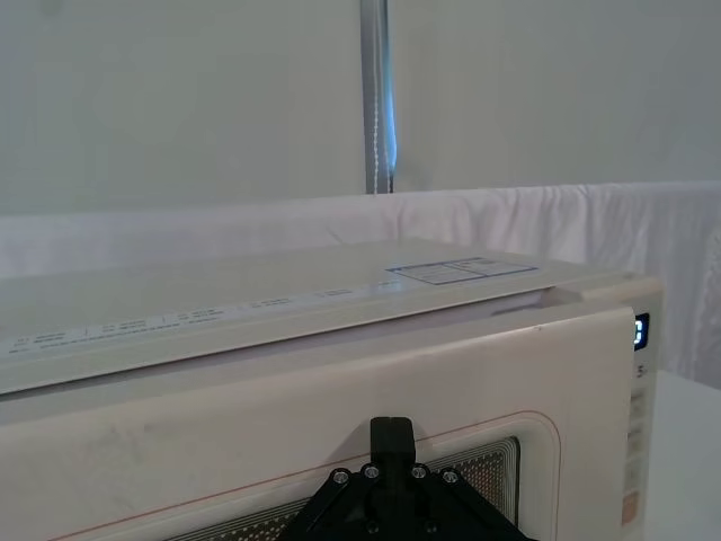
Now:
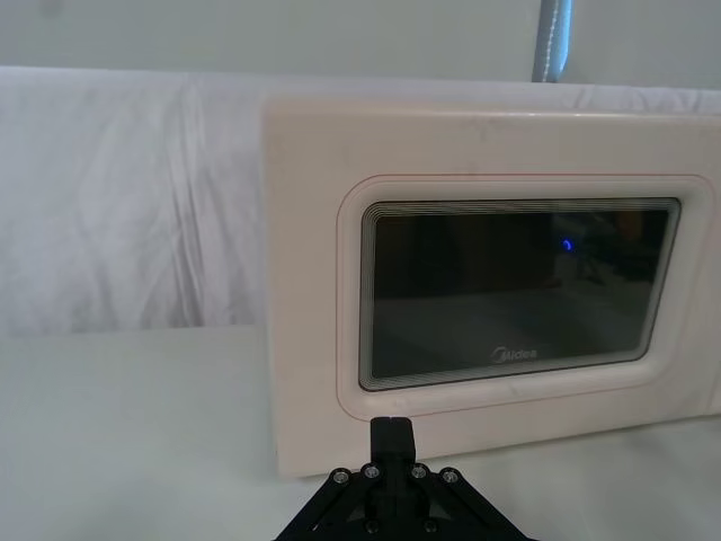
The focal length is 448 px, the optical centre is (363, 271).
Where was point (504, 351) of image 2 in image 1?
out of view
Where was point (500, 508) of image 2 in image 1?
out of view
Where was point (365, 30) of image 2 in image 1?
[171, 140]
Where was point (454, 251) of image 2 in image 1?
out of view
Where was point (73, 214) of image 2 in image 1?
out of view
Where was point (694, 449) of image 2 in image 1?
out of view
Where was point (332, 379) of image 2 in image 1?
out of view
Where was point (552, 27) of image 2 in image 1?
[377, 126]
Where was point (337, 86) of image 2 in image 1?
[107, 227]
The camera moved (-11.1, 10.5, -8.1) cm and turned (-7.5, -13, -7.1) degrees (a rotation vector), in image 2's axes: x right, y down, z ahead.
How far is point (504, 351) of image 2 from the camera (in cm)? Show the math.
In image 1: out of view, so can't triangulate
Depth by eye ≈ 31.3 cm
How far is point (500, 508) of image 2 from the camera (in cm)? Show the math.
In image 1: out of view, so can't triangulate
Depth by eye ≈ 29.3 cm
